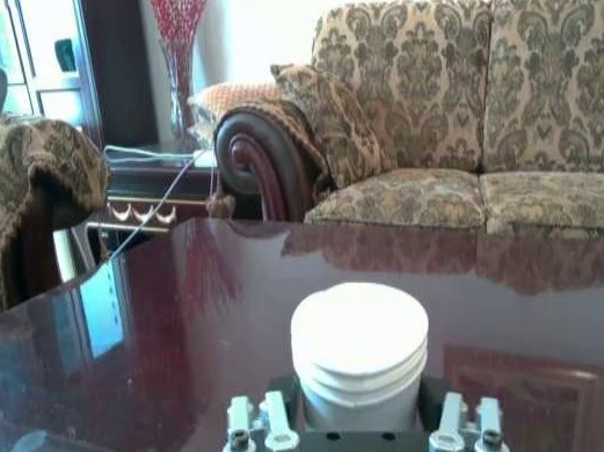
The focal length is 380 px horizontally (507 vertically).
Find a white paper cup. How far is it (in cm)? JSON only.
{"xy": [358, 334], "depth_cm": 18.7}
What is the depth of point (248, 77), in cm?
208.1
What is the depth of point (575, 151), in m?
1.392
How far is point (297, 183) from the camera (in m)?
1.188
